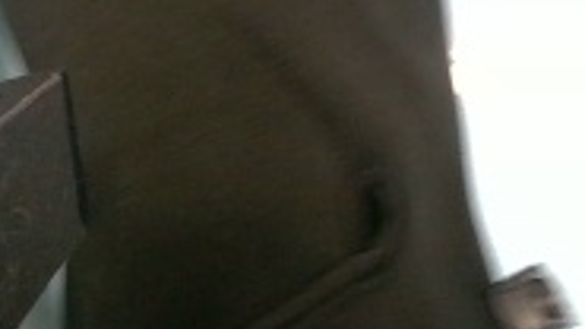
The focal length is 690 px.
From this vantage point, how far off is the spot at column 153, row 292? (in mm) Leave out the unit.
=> 120
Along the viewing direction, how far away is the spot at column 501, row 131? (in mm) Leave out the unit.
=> 152
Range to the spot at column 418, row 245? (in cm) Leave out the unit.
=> 12.1
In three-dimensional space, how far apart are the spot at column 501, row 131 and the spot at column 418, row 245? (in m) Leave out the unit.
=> 0.046
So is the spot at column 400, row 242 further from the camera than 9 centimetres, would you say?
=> yes
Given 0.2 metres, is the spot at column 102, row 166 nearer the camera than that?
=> yes
